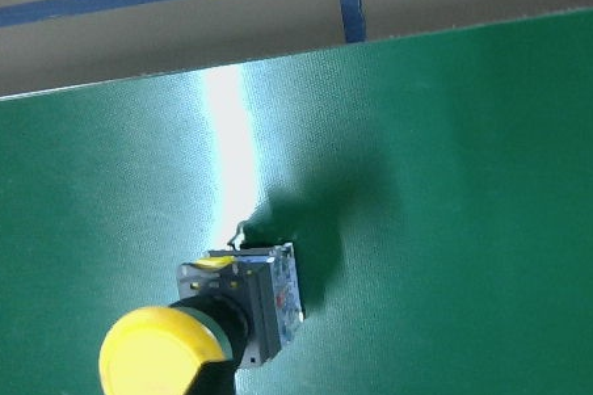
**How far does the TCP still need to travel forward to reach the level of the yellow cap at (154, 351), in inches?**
0.9 in

